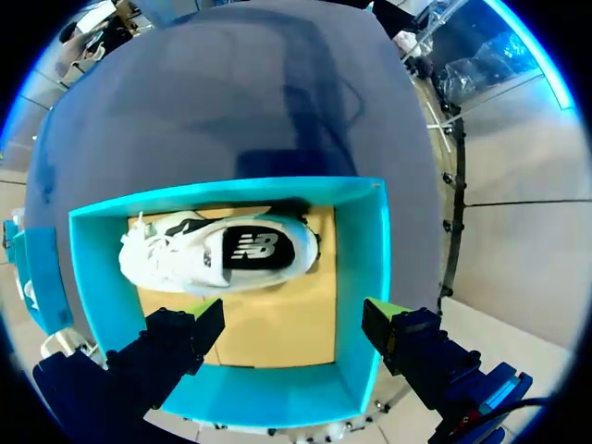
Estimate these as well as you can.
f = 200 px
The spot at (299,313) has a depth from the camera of 11.3 inches.
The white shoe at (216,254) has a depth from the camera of 6.6 inches.
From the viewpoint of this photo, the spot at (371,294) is 6.9 inches away.
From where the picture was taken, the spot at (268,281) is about 7.8 inches away.
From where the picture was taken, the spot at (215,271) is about 6.5 inches away.
